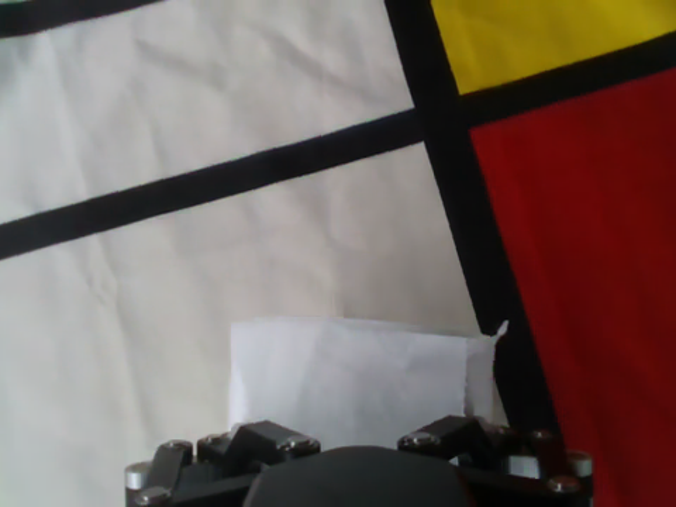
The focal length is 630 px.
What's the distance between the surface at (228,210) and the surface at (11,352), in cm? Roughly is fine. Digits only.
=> 14
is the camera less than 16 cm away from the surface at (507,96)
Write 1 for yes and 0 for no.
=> 0
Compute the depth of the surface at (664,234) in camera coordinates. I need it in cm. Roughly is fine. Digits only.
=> 35
